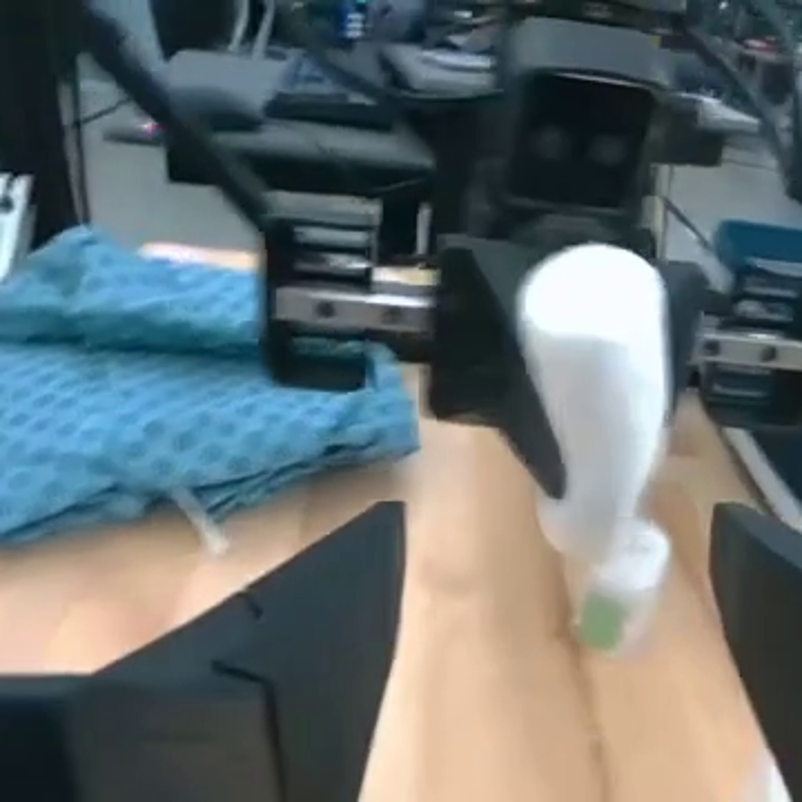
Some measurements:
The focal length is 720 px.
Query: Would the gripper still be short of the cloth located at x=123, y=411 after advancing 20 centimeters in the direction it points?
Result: Yep.
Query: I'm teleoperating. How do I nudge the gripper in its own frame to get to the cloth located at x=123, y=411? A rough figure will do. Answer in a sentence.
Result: The fingertips will meet the cloth located at x=123, y=411 after a gripper-frame move of 0.20 meters left, 0.07 meters down and 0.24 meters forward.
